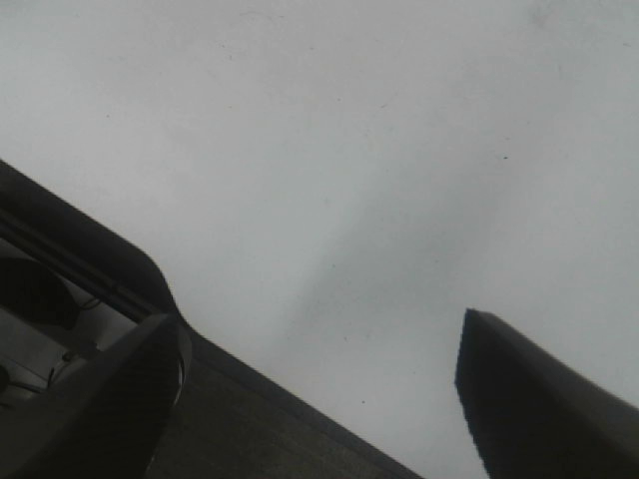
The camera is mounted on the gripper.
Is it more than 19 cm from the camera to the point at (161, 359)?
No
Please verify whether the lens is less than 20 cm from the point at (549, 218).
No
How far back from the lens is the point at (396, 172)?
33.5 cm
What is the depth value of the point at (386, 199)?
33.4 cm
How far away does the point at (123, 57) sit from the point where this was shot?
31.4 cm
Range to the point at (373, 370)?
33.2 cm
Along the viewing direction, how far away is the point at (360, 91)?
33.2 cm
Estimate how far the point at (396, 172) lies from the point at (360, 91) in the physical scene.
5.9 cm
